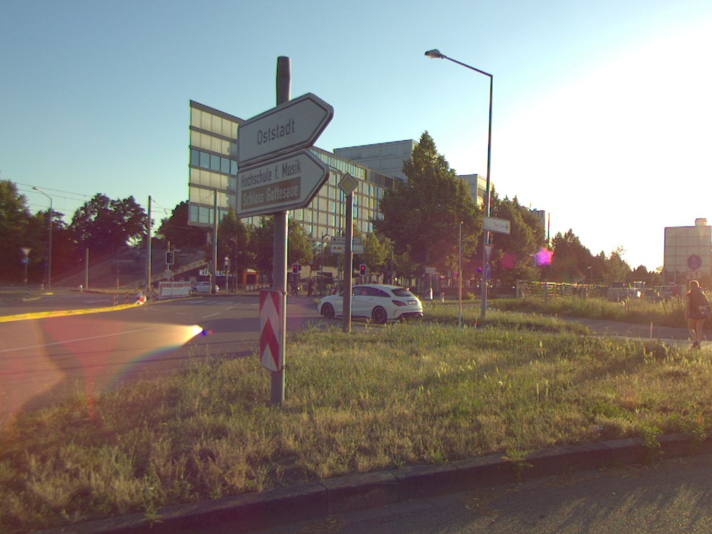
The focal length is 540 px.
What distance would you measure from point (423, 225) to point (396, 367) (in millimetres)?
39992

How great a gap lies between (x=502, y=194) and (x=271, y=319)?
66101mm

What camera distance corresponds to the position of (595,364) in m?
8.18

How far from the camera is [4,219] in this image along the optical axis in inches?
2288

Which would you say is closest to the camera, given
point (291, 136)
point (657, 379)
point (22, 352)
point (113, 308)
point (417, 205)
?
point (291, 136)

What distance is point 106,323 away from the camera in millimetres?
14297

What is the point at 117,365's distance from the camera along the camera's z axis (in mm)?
8594

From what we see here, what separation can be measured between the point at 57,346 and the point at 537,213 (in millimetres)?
72490

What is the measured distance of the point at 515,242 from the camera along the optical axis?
2540 inches

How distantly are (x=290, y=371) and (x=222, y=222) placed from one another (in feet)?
240

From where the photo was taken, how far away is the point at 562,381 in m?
6.68

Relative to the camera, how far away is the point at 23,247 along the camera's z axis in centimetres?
5021

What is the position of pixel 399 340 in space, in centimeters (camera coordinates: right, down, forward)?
(87, 137, 1034)

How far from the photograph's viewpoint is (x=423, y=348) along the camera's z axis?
961cm

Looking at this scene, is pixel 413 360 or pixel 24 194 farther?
pixel 24 194

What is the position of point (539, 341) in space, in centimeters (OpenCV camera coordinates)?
(375, 146, 1068)

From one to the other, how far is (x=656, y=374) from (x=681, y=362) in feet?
2.77

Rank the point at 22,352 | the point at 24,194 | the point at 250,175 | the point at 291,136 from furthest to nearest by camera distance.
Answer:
the point at 24,194 → the point at 22,352 → the point at 250,175 → the point at 291,136

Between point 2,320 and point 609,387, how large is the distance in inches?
552

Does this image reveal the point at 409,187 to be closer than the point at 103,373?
No

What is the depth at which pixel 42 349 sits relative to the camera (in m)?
9.97

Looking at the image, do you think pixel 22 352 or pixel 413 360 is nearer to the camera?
pixel 413 360

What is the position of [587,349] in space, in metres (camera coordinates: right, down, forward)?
(4.23, 1.44, 9.49)
